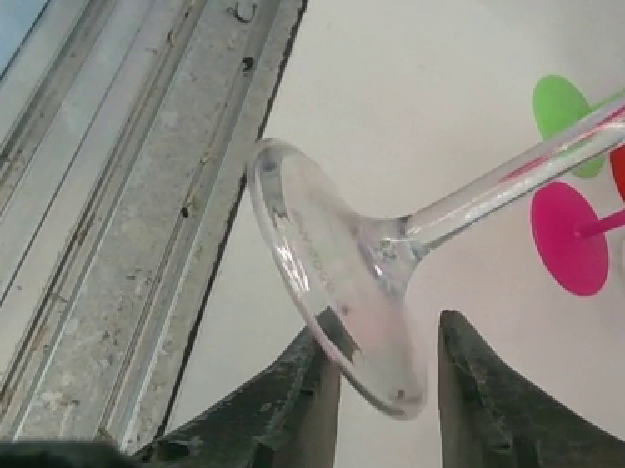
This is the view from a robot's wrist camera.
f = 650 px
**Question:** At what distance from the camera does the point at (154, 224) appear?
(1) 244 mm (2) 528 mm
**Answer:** (1)

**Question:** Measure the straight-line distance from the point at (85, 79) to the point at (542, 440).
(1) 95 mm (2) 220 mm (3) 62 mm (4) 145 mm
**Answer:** (2)

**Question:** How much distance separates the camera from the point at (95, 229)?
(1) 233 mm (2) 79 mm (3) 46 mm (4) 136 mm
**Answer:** (1)

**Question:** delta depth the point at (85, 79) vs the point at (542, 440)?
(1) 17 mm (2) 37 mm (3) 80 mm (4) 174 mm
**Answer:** (4)

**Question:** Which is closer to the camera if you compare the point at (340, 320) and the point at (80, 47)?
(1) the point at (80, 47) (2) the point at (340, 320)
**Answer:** (2)

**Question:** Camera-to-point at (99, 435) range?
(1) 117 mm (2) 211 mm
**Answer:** (2)

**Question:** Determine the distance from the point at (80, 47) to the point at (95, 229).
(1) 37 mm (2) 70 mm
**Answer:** (2)

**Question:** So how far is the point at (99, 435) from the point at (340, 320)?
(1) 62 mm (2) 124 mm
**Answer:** (2)

